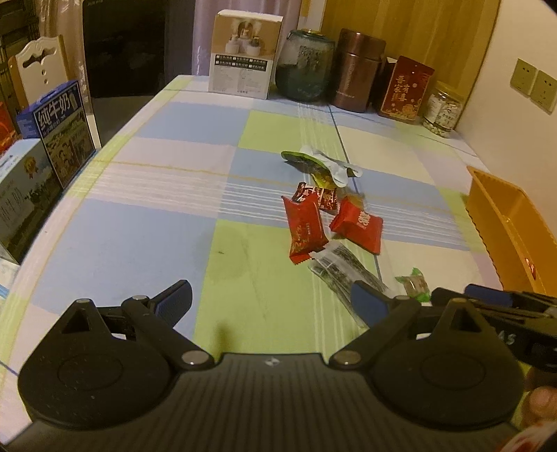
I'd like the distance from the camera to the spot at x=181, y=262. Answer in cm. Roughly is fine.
approx. 23 cm
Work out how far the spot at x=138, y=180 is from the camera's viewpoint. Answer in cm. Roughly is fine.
approx. 30 cm
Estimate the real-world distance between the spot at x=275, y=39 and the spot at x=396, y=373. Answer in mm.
approx. 542 mm
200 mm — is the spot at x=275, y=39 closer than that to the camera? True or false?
false
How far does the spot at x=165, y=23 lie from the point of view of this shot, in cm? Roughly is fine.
approx. 53 cm
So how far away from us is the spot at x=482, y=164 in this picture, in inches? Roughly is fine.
approx. 21 in
